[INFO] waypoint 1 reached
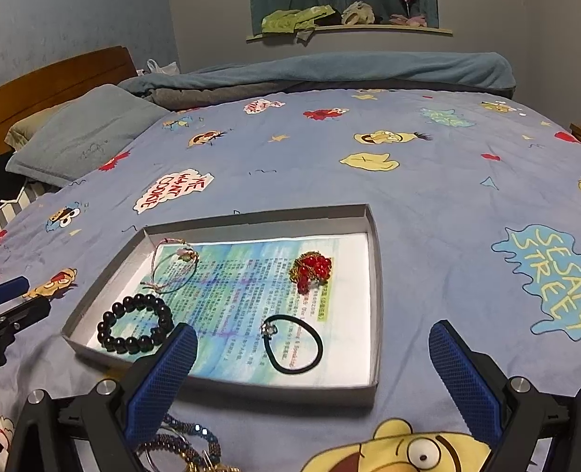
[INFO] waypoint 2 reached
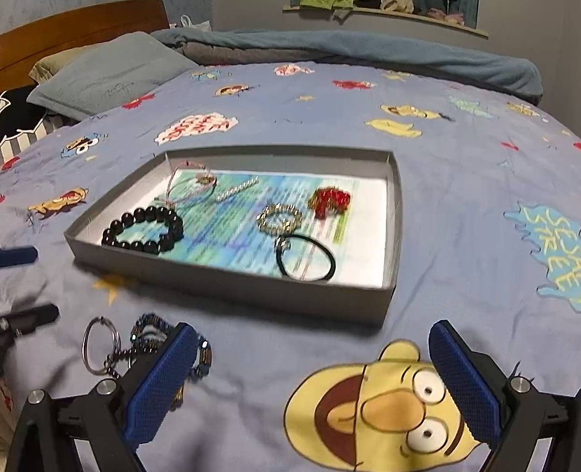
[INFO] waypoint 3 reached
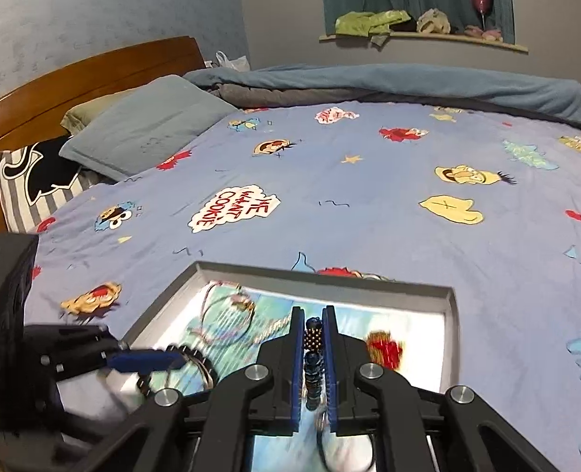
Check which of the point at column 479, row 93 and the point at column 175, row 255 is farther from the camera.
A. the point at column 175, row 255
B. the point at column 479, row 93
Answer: B. the point at column 479, row 93
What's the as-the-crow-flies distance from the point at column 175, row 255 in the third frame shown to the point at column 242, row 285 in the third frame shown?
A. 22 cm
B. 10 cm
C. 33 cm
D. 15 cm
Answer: D. 15 cm
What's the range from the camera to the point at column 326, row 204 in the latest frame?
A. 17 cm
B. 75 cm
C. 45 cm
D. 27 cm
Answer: C. 45 cm
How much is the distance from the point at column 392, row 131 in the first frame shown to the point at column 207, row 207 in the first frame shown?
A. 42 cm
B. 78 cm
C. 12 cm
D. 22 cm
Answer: A. 42 cm
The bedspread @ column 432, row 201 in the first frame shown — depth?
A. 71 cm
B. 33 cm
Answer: B. 33 cm
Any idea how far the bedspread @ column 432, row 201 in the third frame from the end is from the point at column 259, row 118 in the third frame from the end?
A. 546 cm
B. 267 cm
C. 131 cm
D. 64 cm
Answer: D. 64 cm
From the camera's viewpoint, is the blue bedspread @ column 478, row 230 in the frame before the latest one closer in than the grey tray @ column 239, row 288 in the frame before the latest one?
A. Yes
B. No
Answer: B. No
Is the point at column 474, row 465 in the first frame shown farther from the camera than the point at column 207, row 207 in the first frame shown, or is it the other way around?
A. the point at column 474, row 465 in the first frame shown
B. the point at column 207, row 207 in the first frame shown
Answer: B. the point at column 207, row 207 in the first frame shown
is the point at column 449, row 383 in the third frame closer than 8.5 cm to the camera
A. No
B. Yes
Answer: A. No
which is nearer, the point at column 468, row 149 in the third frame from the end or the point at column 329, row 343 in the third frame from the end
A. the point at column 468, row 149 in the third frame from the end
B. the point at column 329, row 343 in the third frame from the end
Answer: B. the point at column 329, row 343 in the third frame from the end
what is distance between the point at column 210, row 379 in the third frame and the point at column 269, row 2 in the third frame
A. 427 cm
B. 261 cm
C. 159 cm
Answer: B. 261 cm
